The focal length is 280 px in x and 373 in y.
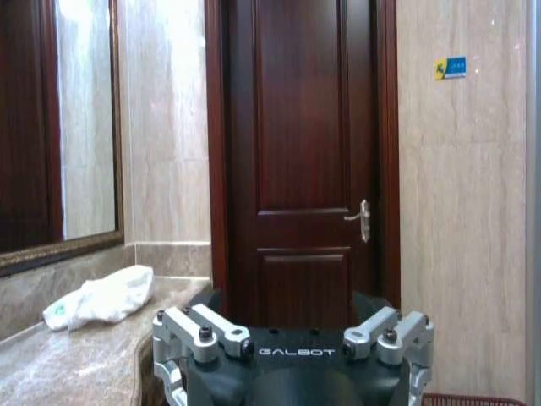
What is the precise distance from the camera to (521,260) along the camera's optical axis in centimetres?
111.6

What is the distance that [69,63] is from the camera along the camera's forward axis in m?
1.306

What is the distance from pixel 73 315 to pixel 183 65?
881 millimetres

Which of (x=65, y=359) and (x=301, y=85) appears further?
(x=301, y=85)

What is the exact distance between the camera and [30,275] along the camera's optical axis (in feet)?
2.607

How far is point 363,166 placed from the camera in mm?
1270

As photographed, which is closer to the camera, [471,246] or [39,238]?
[471,246]

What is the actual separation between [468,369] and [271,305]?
2.810 ft

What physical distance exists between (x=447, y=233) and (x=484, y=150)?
0.959 feet

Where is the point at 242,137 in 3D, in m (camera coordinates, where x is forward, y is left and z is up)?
(1.328, 0.152, 0.243)

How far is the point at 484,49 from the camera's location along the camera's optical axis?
44.30 inches

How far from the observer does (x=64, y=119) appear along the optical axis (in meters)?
1.309

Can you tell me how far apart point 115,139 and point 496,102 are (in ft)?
5.156

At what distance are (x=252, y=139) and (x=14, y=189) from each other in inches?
48.00

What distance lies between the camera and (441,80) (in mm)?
1146

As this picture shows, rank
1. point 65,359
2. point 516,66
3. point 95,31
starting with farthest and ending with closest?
point 95,31 > point 516,66 > point 65,359

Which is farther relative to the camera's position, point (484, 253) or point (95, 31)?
point (95, 31)

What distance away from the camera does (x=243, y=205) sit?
1.335 m

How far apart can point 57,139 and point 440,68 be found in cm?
173.8

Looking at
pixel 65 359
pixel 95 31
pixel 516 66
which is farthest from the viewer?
pixel 95 31

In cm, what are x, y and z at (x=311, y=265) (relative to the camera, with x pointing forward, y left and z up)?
(131.2, -17.8, -21.2)

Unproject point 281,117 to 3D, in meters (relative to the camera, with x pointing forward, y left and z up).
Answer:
(1.310, -0.038, 0.309)

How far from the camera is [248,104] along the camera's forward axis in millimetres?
1323
